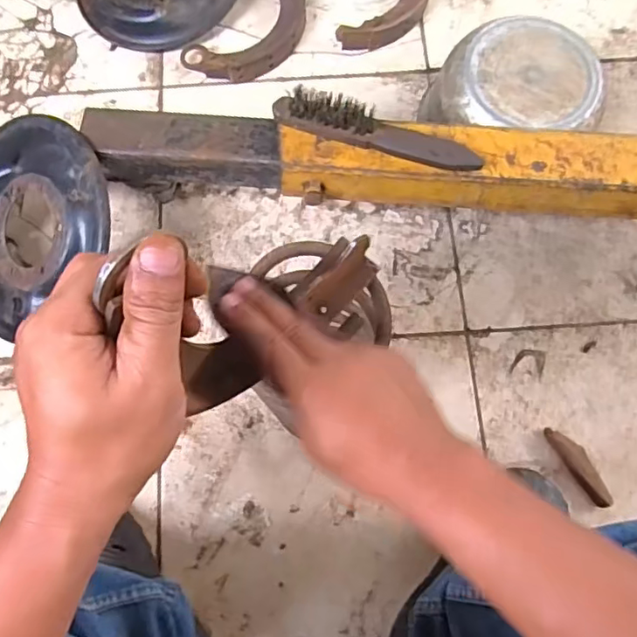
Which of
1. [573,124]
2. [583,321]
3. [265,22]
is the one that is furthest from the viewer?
[265,22]

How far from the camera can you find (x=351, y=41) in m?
0.830

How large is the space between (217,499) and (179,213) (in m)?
0.382

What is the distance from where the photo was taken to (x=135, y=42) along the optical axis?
2.719 feet

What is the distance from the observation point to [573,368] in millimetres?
752

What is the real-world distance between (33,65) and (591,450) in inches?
37.43

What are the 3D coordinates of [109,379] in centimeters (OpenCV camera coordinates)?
(-7.9, 2.3, 21.1)

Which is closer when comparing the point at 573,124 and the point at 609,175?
the point at 609,175

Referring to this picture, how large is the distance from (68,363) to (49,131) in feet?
1.781

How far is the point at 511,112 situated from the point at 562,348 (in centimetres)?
30.6

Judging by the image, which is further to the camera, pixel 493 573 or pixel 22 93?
pixel 22 93

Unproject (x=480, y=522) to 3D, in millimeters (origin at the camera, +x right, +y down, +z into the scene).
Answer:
(79, 100, 288)

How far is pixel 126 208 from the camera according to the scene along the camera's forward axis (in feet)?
2.565

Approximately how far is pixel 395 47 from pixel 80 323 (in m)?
0.777

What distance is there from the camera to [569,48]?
0.710 metres

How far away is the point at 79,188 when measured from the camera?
0.635 meters

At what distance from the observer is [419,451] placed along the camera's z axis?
305mm

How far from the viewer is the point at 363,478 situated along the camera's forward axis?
31.0 centimetres

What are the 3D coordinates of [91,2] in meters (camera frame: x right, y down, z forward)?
(-0.348, -0.484, 0.836)

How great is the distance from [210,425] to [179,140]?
0.348 m

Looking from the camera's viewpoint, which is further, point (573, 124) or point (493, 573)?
point (573, 124)

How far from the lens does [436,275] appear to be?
2.535 ft

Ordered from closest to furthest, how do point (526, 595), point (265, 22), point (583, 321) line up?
point (526, 595) → point (583, 321) → point (265, 22)
